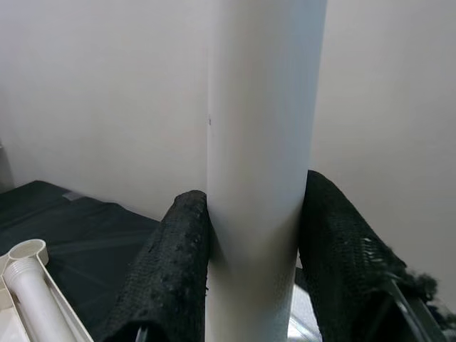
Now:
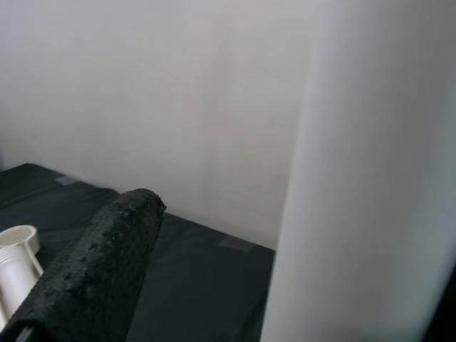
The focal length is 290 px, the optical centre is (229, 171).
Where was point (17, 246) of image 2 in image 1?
[29, 258]
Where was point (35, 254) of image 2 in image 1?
[45, 265]
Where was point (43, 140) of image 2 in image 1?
[50, 158]
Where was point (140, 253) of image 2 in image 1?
on the gripper
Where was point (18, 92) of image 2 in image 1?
[27, 114]
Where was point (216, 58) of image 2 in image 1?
[209, 82]
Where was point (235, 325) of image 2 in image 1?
hidden
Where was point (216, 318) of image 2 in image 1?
hidden
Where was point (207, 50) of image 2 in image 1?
[200, 75]
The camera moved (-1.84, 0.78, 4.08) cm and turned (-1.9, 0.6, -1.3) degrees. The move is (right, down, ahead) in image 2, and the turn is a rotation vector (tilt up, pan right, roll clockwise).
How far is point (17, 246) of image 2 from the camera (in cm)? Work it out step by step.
Same point in image 1: (29, 258)
Lens distortion: small
With the camera's turn undone = (29, 258) rotated by (1.9, -0.6, 1.3) degrees = (25, 244)
Parallax in x = 25 - 17 = 8 px, too small to triangulate
Depth ≈ 39.8 cm
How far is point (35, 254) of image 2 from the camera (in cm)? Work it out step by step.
Same point in image 1: (45, 265)
Lens distortion: small
With the camera's turn undone = (45, 265) rotated by (1.9, -0.6, 1.3) degrees = (41, 251)
Parallax in x = 41 - 35 = 6 px, too small to triangulate
Depth ≈ 43.7 cm
